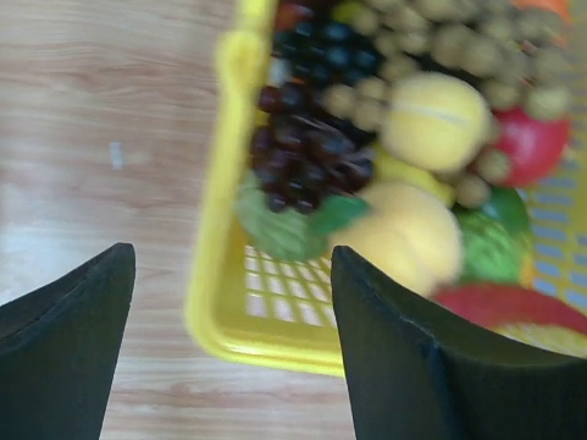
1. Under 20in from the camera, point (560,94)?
yes
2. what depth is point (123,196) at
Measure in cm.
44.0cm
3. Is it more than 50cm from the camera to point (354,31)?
no
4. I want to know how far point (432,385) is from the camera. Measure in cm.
7.2cm
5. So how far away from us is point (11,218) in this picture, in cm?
42.1cm
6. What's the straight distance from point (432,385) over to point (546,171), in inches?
13.4in
